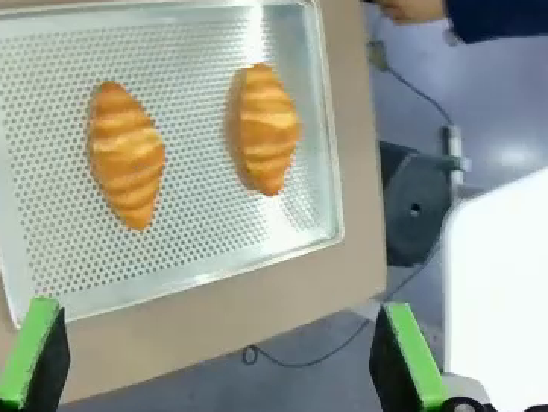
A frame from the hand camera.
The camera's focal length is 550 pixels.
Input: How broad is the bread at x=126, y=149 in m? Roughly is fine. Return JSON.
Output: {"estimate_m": 0.07}
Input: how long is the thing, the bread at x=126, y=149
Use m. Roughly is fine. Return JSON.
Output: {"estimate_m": 0.13}
